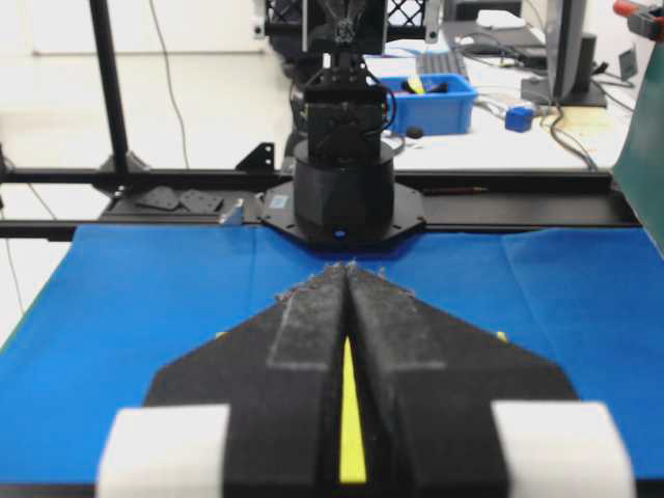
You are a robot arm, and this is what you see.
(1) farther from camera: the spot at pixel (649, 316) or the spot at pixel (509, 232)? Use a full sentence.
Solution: Seen from the camera, of the spot at pixel (649, 316) and the spot at pixel (509, 232) the further one is the spot at pixel (509, 232).
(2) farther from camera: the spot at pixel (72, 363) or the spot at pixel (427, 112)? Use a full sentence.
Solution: Seen from the camera, of the spot at pixel (72, 363) and the spot at pixel (427, 112) the further one is the spot at pixel (427, 112).
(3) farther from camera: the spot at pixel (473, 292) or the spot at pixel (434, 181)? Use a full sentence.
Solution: Seen from the camera, of the spot at pixel (473, 292) and the spot at pixel (434, 181) the further one is the spot at pixel (434, 181).
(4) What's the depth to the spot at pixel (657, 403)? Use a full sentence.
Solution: The spot at pixel (657, 403) has a depth from the camera of 21.6 inches.
